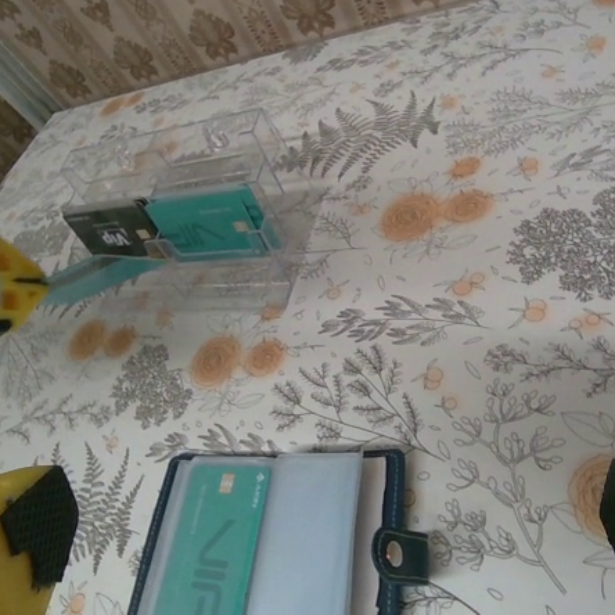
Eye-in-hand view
### How far ahead of your fingertips is the teal credit card at (212, 561), counting only the way the gripper faces, in inches?
5 in

### How far above or below the gripper's pointing line is the teal credit card at (212, 561) in the wrist camera image, in inches?
Down by 7 in

### For alignment with the teal credit card at (212, 561), is a rightward move of the end effector required?
No

